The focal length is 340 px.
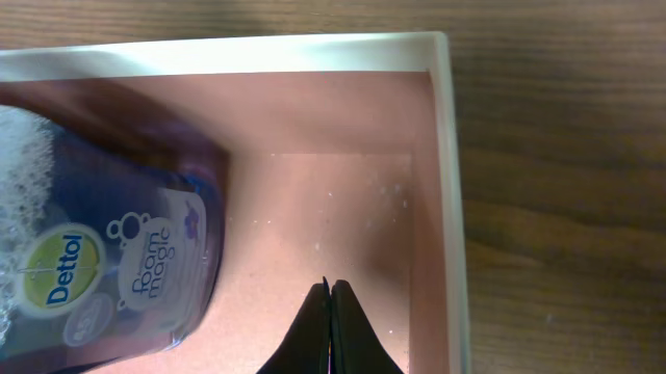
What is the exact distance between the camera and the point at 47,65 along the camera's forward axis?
9.7 cm

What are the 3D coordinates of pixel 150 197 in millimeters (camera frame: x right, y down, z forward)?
(-63, 4, 119)

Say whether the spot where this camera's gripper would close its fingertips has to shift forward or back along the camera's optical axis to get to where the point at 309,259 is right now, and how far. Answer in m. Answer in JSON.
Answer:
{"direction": "forward", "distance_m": 0.064}

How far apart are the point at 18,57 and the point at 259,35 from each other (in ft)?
0.381

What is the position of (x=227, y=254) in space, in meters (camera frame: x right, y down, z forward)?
(-0.050, 0.034, 0.165)

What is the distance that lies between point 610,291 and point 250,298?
6.07 inches

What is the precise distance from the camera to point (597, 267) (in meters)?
0.139

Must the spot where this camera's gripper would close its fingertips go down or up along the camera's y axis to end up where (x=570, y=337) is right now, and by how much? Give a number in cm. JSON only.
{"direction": "down", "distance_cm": 2.7}

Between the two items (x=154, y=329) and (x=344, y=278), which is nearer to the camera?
(x=154, y=329)

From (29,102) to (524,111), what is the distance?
0.657ft

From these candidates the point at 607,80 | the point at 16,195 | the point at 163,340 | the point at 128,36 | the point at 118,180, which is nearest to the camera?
the point at 16,195

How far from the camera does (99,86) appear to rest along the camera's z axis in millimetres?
105

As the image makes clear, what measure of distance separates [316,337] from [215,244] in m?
0.109

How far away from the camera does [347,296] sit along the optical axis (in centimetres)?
8.2

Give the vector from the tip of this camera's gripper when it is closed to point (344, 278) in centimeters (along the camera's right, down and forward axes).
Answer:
(0.7, 0.8, 6.0)

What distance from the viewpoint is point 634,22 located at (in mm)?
158

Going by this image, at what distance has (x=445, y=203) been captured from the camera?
74mm

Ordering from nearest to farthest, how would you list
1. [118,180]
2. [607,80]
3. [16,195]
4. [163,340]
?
[16,195] < [118,180] < [163,340] < [607,80]

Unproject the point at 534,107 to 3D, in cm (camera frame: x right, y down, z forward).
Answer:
(9.6, -3.7, 15.7)

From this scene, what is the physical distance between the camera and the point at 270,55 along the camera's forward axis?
3.55 inches

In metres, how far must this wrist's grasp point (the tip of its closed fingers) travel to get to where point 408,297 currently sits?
0.066

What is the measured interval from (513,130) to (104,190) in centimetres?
16.5

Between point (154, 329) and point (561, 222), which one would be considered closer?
point (154, 329)

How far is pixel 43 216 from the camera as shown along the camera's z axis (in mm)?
80

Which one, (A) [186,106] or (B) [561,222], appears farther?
(B) [561,222]

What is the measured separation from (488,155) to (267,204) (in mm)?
107

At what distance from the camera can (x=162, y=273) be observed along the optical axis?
0.122 m
